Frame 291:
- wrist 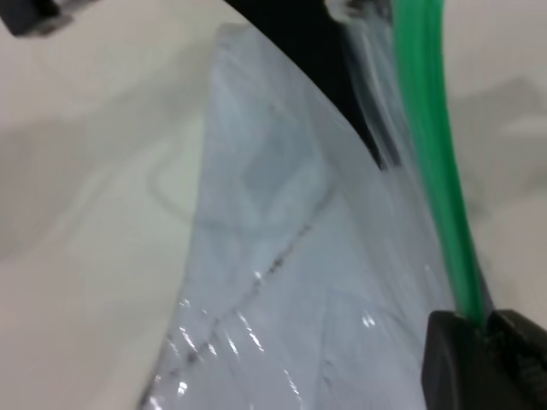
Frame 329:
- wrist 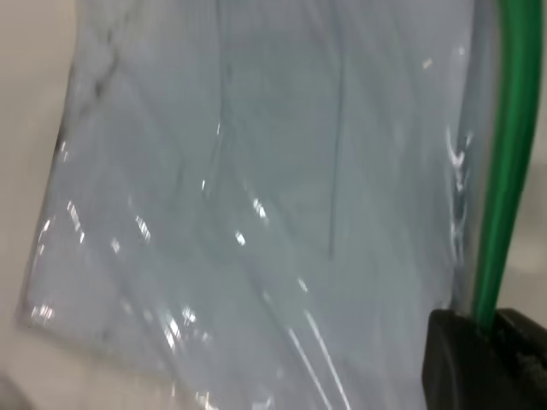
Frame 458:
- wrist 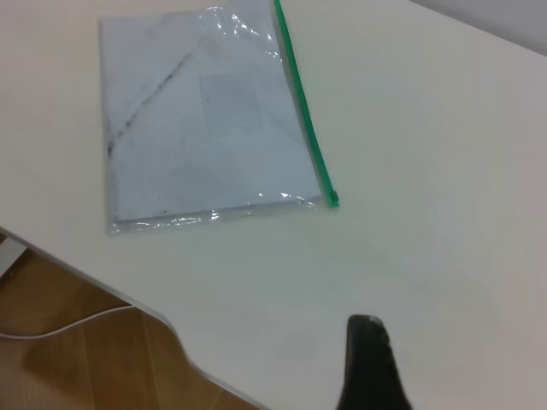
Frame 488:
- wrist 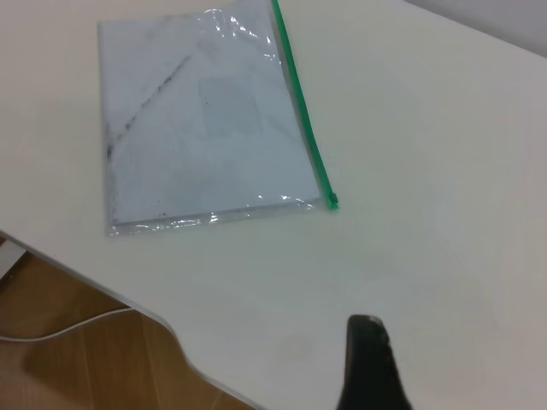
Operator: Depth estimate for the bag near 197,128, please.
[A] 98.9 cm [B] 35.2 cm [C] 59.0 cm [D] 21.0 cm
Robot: [C]
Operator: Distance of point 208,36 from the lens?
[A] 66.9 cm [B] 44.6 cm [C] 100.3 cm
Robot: [A]
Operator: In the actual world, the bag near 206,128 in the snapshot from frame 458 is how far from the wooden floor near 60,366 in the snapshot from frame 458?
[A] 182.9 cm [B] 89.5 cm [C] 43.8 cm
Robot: [B]
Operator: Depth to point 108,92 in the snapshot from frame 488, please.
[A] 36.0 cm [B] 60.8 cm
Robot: [B]
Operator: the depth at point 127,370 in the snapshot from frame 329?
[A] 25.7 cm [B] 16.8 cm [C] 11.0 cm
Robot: [A]
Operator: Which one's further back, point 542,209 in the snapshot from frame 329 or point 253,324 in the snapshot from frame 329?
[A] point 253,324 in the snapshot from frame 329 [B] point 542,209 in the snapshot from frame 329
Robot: [A]
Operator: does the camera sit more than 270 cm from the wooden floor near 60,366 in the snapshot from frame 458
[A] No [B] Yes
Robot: [A]
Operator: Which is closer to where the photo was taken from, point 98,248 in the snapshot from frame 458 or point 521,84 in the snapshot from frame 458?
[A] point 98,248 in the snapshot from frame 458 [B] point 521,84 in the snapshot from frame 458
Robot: [A]
